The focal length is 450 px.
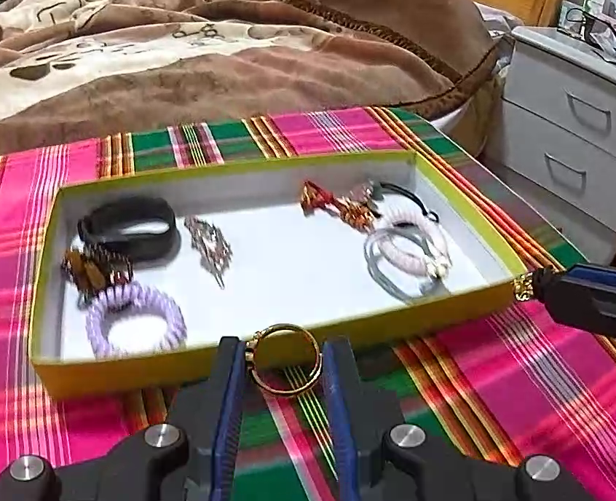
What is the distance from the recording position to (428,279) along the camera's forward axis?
0.288 m

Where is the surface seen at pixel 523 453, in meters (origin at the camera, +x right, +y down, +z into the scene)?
(0.113, 0.107, 0.198)

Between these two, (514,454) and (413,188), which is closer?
(514,454)

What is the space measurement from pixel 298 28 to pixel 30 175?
0.779 meters

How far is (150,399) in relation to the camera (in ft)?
0.670

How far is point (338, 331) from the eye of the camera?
0.220 m

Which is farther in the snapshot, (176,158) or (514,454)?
(176,158)

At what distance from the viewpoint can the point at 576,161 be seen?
0.816 m

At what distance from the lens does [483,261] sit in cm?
29.7

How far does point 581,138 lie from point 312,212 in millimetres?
758

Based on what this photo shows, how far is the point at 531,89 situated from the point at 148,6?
100.1 cm

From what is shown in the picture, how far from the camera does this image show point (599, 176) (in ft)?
2.588

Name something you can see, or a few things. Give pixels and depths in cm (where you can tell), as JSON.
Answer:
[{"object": "thin gold ring", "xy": [287, 366]}, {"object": "yellow-rimmed shallow tray", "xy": [162, 370], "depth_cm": 19.9}]

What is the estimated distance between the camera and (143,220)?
11.40 inches

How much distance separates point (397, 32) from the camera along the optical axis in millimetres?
874

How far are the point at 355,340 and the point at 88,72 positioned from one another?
67.7 centimetres

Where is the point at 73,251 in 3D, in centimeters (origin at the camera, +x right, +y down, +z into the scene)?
(-13.4, 0.2, 23.2)

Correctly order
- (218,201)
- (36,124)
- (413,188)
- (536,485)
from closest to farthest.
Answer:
(536,485), (218,201), (413,188), (36,124)
